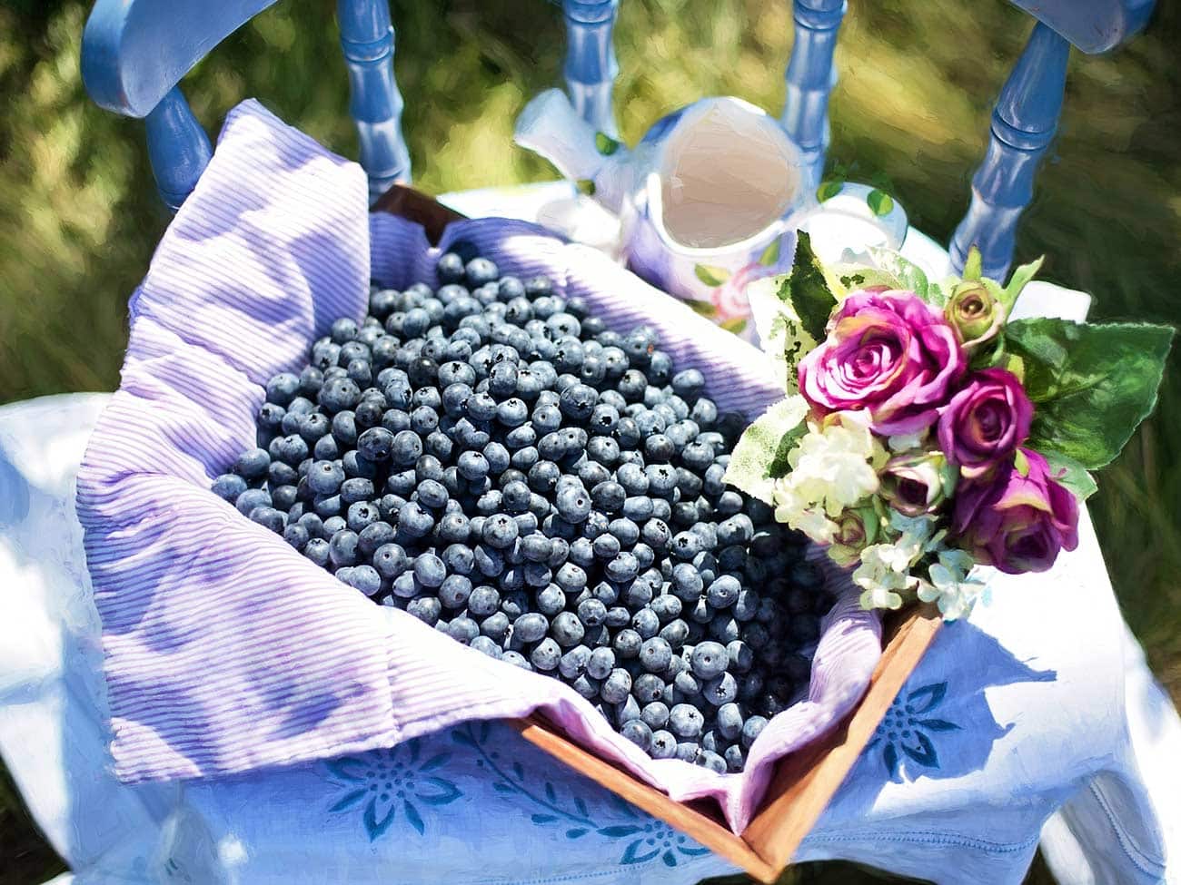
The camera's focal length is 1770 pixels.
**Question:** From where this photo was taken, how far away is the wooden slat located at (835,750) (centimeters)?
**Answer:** about 65.2 cm

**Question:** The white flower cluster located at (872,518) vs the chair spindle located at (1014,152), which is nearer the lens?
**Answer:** the white flower cluster

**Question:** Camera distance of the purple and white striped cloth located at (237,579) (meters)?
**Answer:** about 0.687 m

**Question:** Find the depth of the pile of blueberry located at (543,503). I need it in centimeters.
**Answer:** about 71.5 cm

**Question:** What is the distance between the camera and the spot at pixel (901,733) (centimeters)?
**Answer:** about 71.5 cm

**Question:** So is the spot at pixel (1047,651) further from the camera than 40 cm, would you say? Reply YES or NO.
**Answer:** YES

